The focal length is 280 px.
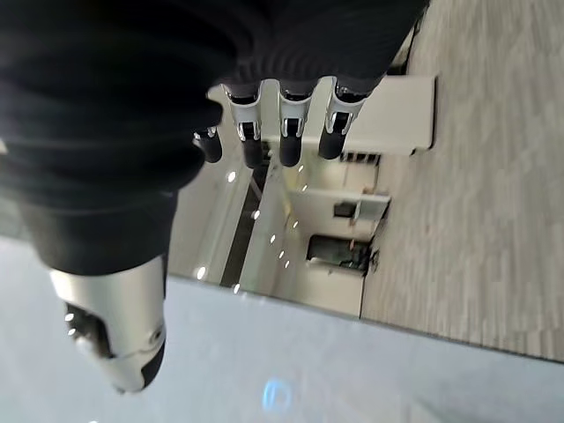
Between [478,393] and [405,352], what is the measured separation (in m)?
0.128

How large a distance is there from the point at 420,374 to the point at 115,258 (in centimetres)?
62.8

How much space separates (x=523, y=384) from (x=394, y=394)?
21.7 centimetres

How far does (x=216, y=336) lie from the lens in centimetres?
66.1

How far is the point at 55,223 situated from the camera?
6.3 centimetres

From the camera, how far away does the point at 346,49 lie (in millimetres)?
87

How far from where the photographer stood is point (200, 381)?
0.631 metres

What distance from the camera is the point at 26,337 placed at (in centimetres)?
72.5

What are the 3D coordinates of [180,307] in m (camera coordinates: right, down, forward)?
(-0.227, 0.209, 0.713)

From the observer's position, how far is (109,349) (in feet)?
0.253

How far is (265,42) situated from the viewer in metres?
0.075

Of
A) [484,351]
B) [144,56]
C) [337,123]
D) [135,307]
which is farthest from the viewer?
[484,351]

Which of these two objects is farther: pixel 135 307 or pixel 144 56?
pixel 135 307

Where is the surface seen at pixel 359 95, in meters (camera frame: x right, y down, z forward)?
(0.037, -0.052, 0.113)

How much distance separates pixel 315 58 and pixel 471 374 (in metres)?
0.641

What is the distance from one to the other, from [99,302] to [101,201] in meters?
0.029

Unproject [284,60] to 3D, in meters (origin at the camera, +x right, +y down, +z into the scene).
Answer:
(0.005, -0.050, 0.085)

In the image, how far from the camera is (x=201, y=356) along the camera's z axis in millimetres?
650

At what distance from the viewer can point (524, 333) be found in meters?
1.264

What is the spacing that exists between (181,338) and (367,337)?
434mm

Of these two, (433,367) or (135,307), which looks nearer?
(135,307)

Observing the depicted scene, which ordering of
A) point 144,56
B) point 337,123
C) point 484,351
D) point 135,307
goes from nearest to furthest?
1. point 144,56
2. point 135,307
3. point 337,123
4. point 484,351

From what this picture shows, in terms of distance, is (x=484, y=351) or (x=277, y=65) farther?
(x=484, y=351)
